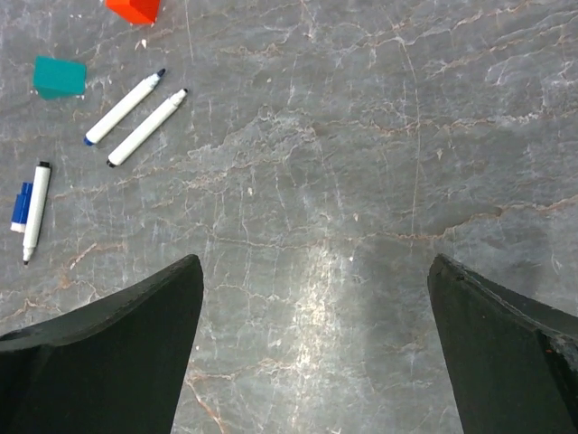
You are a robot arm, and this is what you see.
[request] How far is the white pen at (147, 127) from the end effector fingertips?
Options: 12.9 centimetres | 8.4 centimetres | 19.9 centimetres
[reply] 19.9 centimetres
